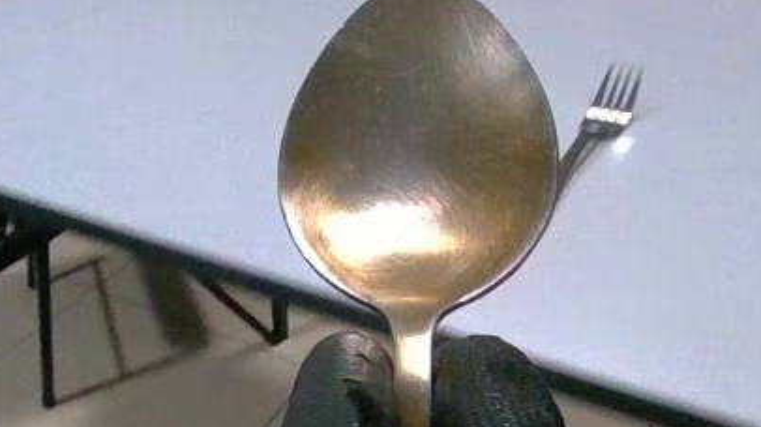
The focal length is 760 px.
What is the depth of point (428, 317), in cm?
10.8
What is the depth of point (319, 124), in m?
0.12
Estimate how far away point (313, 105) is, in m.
0.12
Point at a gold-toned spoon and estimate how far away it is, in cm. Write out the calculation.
Location: (418, 165)
Edges: (280, 205), (496, 286)
Size in pixels = √((496 − 280)² + (286 − 205)²) = 231 px
Real size ≈ 3.5 cm
Depth = focal length × real size ÷ size in pixels = 760 × 3.5 ÷ 231 = 11.5 cm
